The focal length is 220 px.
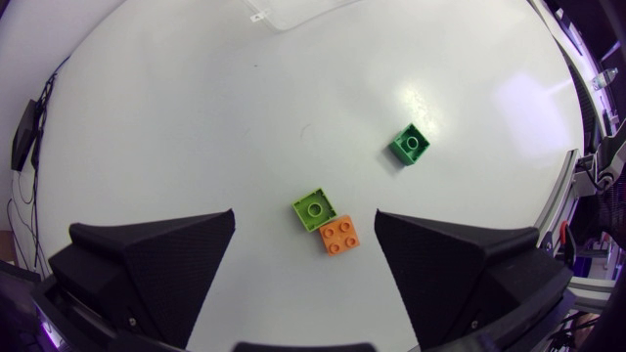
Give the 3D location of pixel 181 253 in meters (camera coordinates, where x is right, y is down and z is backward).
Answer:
(-0.041, 0.031, -0.061)

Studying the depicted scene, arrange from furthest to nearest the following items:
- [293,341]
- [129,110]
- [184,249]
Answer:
[129,110] → [293,341] → [184,249]

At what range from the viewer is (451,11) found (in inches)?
10.76

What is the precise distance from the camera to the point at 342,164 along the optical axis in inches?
8.97

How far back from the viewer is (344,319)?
19.7cm

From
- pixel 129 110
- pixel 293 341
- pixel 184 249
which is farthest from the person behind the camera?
pixel 129 110

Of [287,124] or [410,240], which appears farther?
[287,124]

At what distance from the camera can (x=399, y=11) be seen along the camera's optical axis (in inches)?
10.56

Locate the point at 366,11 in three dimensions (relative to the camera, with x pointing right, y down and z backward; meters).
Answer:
(0.093, -0.221, -0.267)

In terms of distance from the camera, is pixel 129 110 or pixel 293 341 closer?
pixel 293 341

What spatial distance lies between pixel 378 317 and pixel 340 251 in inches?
4.15

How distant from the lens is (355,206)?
22.0 cm

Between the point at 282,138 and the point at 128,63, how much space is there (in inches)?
12.45

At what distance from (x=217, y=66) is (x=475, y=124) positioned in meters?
0.354

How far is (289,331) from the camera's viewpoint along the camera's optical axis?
0.639 feet

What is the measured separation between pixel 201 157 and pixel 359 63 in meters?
0.219

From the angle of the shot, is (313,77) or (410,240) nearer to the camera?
(410,240)

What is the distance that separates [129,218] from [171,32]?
291mm

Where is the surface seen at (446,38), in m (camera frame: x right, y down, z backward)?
(0.226, -0.192, -0.259)

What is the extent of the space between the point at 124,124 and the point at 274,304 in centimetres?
31.4

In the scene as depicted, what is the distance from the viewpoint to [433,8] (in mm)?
273

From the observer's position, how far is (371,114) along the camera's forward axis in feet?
0.777

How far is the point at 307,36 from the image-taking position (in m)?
0.258
